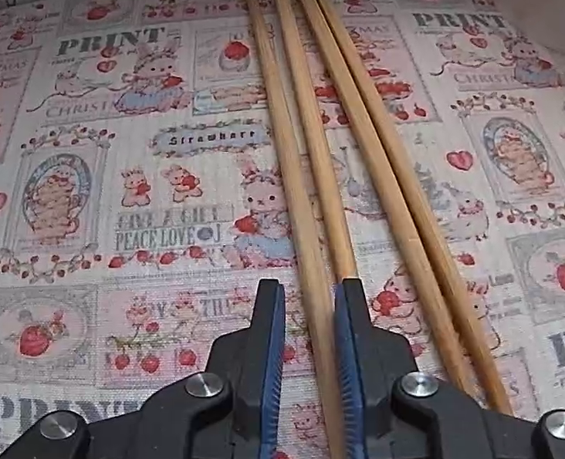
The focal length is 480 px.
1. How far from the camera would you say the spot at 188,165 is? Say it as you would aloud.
One hundred sixty-six millimetres
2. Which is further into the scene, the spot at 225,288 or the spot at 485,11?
The spot at 485,11
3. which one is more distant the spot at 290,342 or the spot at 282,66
The spot at 282,66
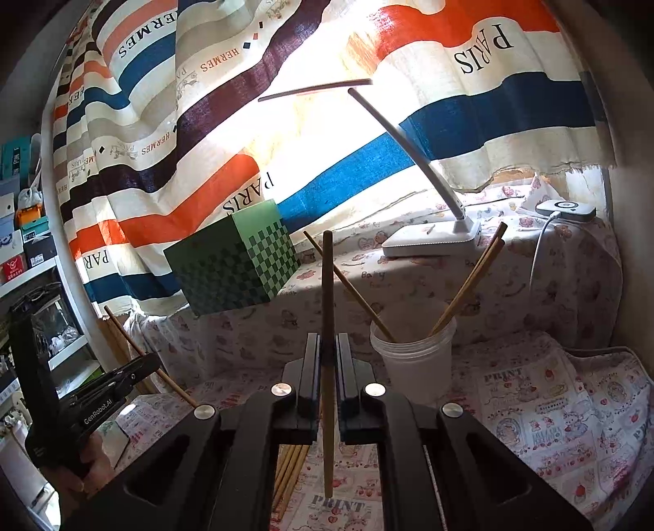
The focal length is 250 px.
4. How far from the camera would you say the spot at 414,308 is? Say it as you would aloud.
Three hundred three millimetres
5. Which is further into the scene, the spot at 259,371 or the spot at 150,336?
The spot at 150,336
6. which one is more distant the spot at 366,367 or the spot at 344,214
The spot at 344,214
